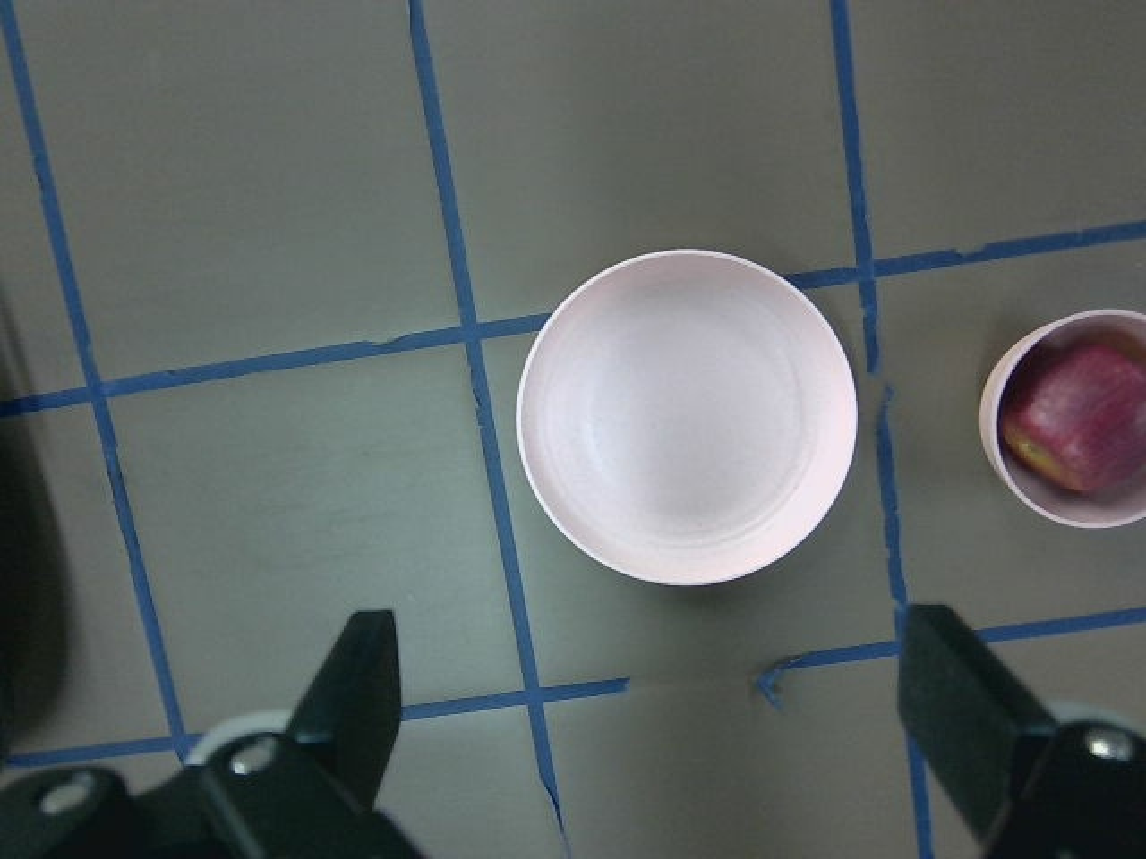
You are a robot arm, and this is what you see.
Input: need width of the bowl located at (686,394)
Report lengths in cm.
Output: ~19.6 centimetres
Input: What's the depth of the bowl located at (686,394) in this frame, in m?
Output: ~0.505 metres
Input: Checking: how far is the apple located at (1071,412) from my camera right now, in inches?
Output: ~17.4 inches
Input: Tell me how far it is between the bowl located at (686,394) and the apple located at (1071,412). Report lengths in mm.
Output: ~206 millimetres
